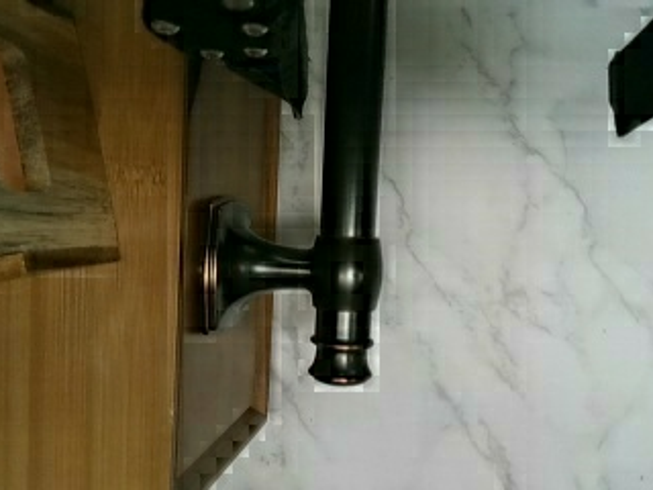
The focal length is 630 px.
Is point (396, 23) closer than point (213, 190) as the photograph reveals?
No

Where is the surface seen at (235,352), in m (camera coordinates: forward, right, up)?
(0.278, -0.040, -0.047)

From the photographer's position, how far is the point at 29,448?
0.214 metres

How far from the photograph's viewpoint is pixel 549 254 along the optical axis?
301mm

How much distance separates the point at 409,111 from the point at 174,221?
0.153 metres

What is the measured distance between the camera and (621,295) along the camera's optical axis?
296 millimetres

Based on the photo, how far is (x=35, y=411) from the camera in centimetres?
21.2

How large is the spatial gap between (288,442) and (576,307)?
0.523 ft

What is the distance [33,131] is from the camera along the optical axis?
0.558 ft

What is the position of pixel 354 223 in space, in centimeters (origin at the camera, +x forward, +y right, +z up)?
(23.2, 1.0, 0.8)

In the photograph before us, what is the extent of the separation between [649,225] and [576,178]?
0.039m

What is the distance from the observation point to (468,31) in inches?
11.84

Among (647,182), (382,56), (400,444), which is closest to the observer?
(382,56)

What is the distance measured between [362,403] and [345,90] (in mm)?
164

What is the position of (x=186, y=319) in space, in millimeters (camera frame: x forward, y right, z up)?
(218, -48, -26)

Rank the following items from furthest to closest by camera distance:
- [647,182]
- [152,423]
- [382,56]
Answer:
[647,182] > [382,56] > [152,423]

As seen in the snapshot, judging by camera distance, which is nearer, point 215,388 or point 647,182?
point 215,388

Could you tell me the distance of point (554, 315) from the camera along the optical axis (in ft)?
0.992

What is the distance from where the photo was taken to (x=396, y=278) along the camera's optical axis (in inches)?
12.39

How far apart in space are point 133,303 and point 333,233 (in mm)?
75

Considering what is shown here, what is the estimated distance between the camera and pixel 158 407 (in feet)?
0.672

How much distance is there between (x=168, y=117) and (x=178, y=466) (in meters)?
0.117
